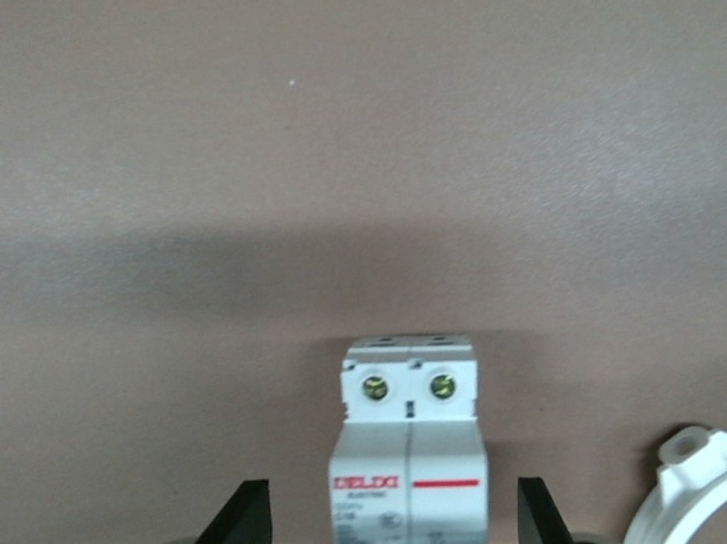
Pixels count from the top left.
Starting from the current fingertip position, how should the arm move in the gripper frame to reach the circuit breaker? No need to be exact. Right: 6 millimetres / up: 28 millimetres / back: 42 millimetres
